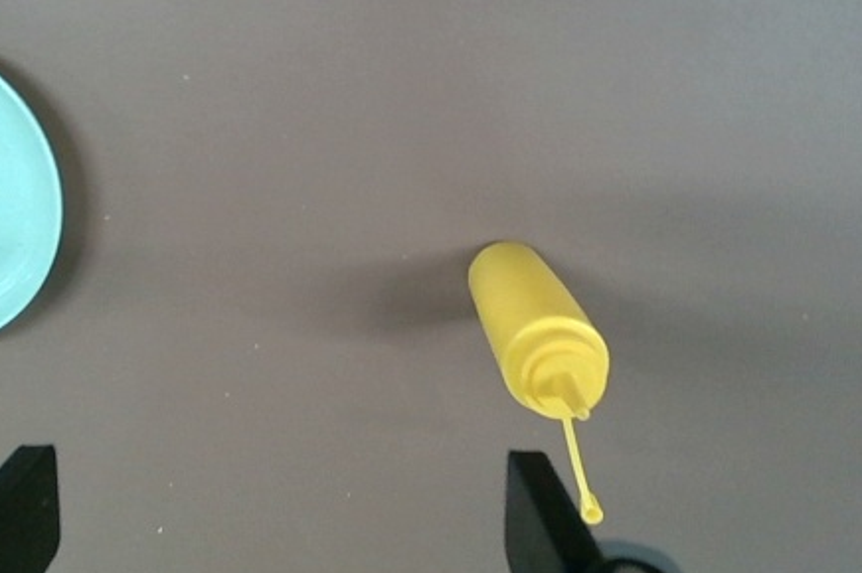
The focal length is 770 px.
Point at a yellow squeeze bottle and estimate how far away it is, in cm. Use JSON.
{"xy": [552, 354], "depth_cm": 33.3}
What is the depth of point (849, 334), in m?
0.474
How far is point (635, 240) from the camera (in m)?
0.467
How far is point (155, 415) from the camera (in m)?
0.508
